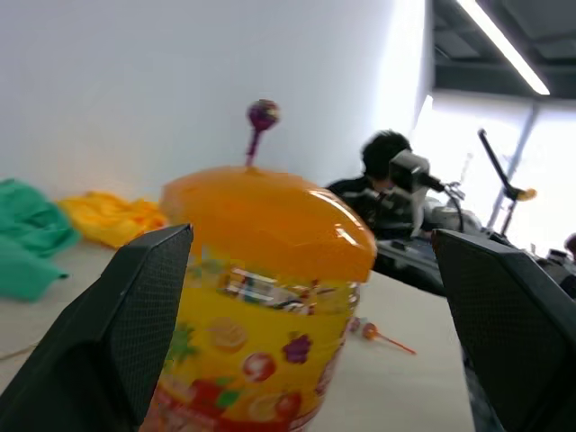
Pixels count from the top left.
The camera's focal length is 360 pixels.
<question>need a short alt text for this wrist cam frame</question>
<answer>Gripper facing an orange-lidded candy jar</answer>
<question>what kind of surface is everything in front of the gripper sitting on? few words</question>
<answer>a pale tabletop</answer>
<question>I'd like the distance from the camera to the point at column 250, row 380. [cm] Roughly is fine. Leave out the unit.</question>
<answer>18</answer>
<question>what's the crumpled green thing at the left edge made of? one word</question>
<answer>Cloth</answer>
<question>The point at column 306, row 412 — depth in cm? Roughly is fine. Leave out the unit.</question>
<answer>20</answer>
